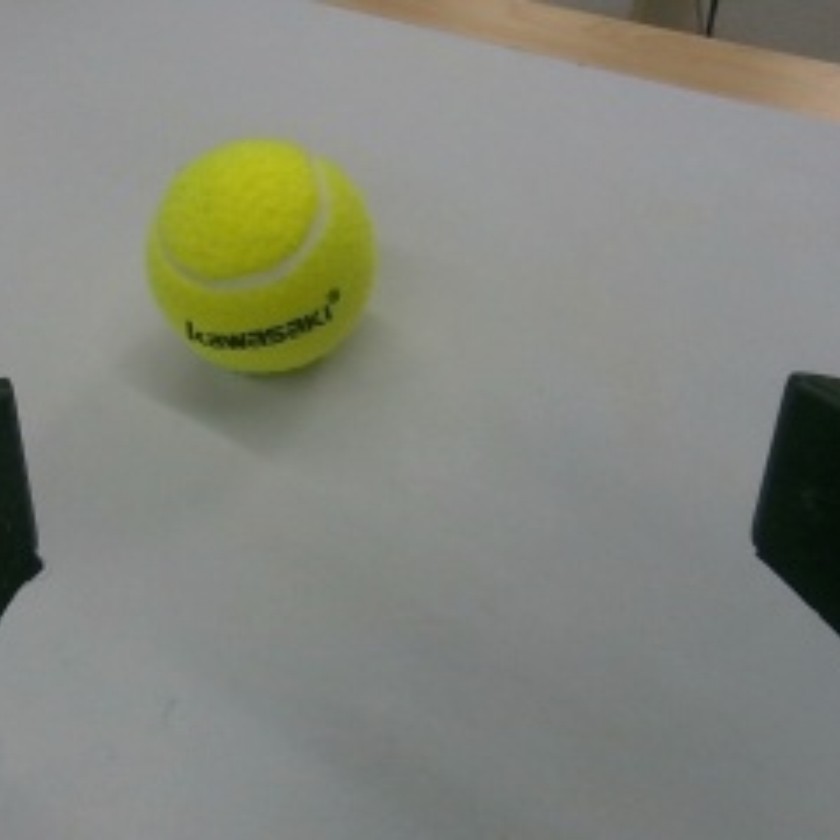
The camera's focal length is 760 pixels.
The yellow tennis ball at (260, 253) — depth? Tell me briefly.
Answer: Close to 19.6 centimeters.
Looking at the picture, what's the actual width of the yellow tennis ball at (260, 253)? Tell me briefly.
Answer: Approximately 6.2 centimeters.
